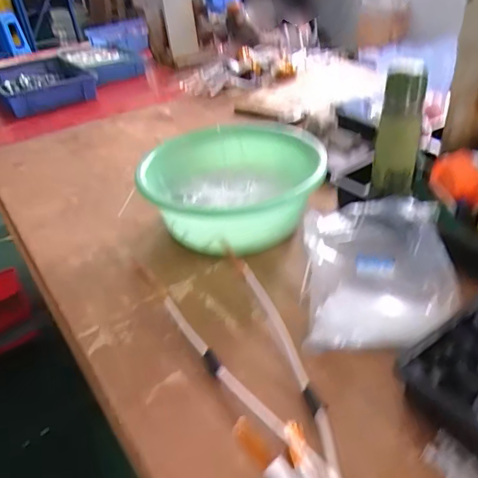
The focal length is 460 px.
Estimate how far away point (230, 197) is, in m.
0.733
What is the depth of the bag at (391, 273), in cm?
63.0
